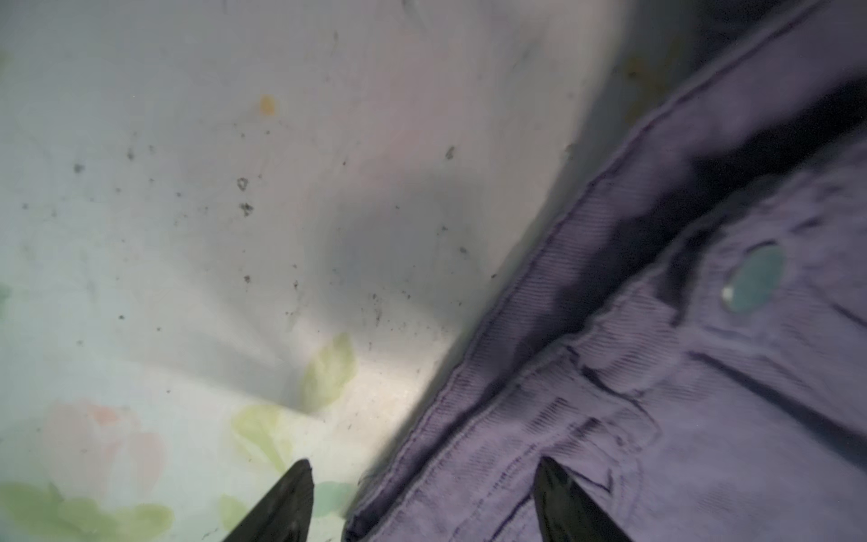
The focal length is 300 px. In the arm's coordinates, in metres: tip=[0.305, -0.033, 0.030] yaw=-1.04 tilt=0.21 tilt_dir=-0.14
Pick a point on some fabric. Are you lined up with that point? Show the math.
Fabric: at (700, 409)
Where the gripper would land: (412, 419)
Offset right in the picture ≈ 0.104 m
Offset up in the picture ≈ 0.006 m
Picture right, in the arm's axes = (cos(yaw), sin(yaw)) = (cos(-1.04), sin(-1.04)) = (0.506, -0.862)
Picture up, in the arm's axes = (-sin(yaw), cos(yaw)) = (0.862, 0.506)
Move = offset right × picture right + offset up × picture up = 0.104 × (0.506, -0.862) + 0.006 × (0.862, 0.506) = (0.058, -0.087) m
Target = tip + move = (0.305, -0.033) + (0.058, -0.087) = (0.363, -0.120) m
Length of the move = √(0.058² + (-0.087)²) = 0.105 m
Lined up (within 0.02 m)? 0.105 ≥ 0.02, so no
